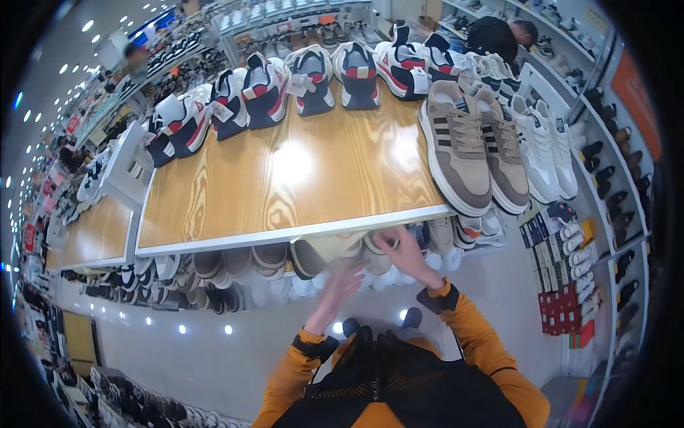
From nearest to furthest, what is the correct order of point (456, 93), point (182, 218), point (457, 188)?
point (457, 188) → point (456, 93) → point (182, 218)

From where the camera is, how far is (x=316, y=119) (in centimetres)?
46.0

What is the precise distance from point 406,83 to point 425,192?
0.263m

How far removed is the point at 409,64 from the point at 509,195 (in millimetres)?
341

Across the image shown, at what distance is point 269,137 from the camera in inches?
17.93

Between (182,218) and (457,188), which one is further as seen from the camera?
(182,218)

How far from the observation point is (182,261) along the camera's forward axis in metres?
0.663

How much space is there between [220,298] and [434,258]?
1.143 metres

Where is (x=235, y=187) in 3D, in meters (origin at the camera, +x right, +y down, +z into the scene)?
(-0.200, -0.048, 0.409)

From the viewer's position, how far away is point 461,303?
1.165 feet

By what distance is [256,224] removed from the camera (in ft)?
1.225

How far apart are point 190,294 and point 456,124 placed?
1.438 meters

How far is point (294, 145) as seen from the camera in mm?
439

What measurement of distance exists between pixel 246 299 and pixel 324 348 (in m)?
0.831

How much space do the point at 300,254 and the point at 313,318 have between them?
0.768ft

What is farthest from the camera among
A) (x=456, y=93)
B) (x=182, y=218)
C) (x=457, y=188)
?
(x=182, y=218)

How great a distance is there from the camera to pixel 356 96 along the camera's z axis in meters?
0.428

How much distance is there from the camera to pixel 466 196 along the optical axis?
1.010 ft

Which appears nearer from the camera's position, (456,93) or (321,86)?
(456,93)

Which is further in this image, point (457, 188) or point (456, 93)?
point (456, 93)

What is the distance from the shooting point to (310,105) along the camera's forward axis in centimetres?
44.6

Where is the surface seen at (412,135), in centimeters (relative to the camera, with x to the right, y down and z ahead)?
(16.4, -15.9, 42.2)

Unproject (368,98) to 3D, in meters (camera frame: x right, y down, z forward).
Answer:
(0.075, -0.245, 0.428)
